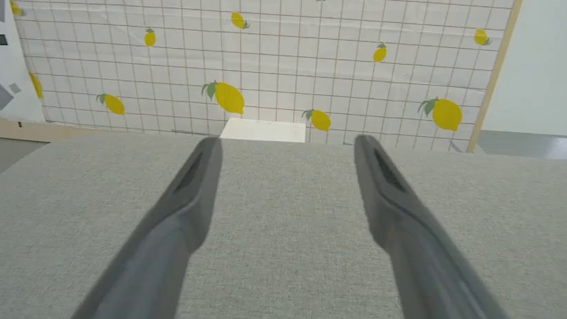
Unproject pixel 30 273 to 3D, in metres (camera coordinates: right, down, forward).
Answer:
(-0.184, 0.083, 0.246)

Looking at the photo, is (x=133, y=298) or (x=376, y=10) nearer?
(x=133, y=298)

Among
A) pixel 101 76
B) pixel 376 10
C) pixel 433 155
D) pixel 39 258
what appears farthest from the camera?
pixel 101 76

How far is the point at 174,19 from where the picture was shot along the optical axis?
0.80m

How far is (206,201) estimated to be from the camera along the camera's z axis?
0.09m

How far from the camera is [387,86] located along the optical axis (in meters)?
0.87

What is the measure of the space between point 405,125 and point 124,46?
2.540 ft

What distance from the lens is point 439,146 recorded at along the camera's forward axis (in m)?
0.95

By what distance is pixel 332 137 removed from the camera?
3.123 ft

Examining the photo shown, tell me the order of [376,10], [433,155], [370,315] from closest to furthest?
[370,315], [433,155], [376,10]

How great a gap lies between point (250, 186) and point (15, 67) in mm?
955

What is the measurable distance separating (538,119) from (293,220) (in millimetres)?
1144

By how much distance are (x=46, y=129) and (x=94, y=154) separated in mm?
807

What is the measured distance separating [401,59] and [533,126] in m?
0.61

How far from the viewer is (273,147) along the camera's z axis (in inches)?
16.64

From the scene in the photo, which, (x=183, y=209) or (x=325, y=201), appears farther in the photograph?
(x=325, y=201)

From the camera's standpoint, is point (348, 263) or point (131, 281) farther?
point (348, 263)

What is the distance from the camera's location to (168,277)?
74 mm

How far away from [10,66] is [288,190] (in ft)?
3.29

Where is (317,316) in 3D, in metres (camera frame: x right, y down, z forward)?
(0.021, 0.099, 0.227)

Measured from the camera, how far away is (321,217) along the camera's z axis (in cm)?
30.3

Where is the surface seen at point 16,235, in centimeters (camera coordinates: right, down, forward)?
(-22.2, 6.3, 27.8)

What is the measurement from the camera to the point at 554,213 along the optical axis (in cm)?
32.5
